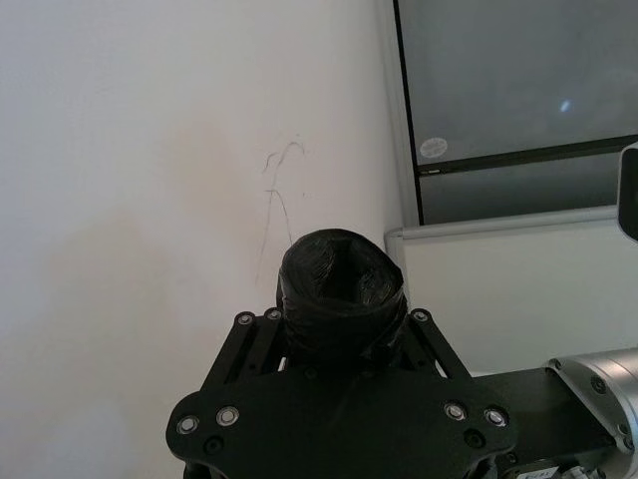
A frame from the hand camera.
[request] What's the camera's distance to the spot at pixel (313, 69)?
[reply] about 483 mm
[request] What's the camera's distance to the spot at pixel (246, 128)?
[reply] about 320 mm
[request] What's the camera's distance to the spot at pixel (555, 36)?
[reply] about 1089 mm
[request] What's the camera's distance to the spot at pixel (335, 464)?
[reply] about 92 mm
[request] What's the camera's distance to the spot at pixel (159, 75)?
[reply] about 222 mm
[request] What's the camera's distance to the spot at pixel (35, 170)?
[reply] about 155 mm
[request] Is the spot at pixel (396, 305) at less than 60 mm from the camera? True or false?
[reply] false
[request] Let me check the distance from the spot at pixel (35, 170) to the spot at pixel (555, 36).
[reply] about 1334 mm
